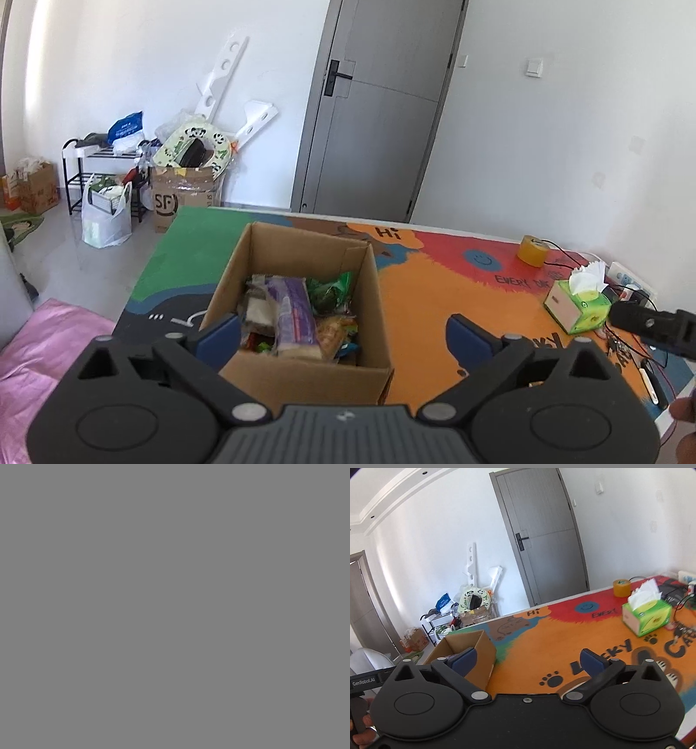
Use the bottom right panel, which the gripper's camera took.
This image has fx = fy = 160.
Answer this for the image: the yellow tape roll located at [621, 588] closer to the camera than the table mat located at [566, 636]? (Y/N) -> N
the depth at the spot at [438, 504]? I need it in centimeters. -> Roughly 157.1 cm from the viewpoint.
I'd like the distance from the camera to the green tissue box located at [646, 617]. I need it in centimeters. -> Roughly 32.7 cm.
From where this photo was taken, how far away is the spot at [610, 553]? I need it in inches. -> Roughly 48.8 in.
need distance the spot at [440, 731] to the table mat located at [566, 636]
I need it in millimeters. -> Around 457 mm, point to point.
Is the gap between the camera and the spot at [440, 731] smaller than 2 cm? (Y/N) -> N
